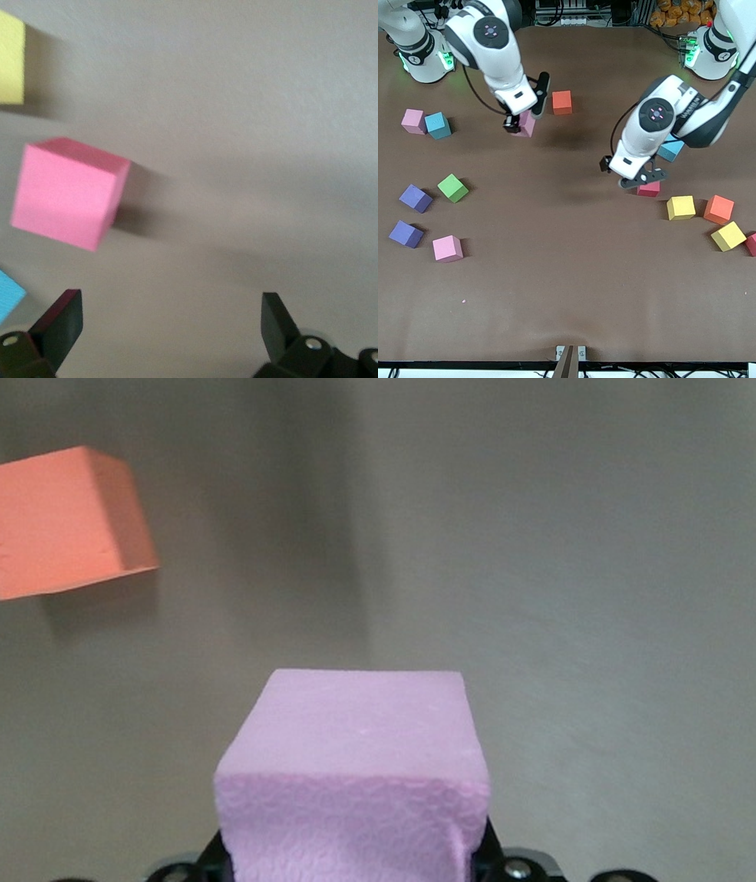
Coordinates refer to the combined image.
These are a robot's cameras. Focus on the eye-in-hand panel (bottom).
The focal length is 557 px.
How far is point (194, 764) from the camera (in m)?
0.34
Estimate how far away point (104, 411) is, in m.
0.32
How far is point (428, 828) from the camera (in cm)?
12.0
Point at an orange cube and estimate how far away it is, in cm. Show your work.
Pixel: (59, 524)
Edges: (40, 456), (73, 590)
Apparent size = √((73 - 40)² + (590 - 456)²) = 138 px
Actual size ≈ 6.5 cm
Depth = focal length × actual size / apparent size = 557 × 6.5 / 138 = 26.2 cm
